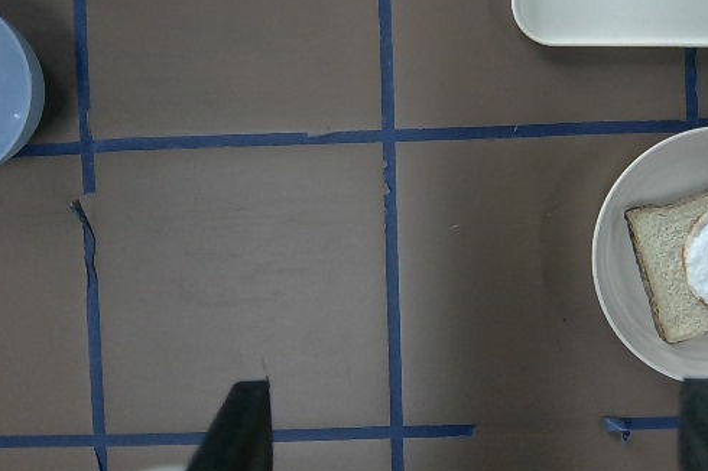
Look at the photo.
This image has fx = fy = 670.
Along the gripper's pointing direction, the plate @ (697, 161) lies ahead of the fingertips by 37 cm.
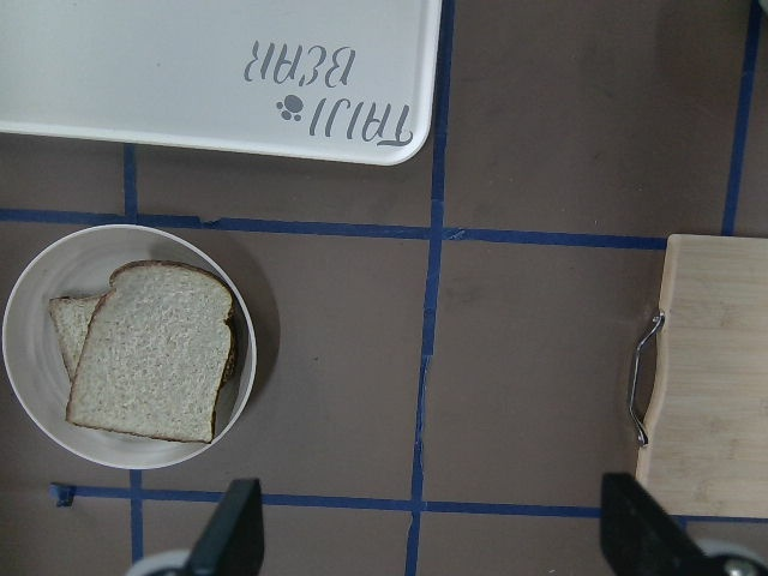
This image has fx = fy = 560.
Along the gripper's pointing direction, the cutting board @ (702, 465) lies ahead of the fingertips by 29 cm.
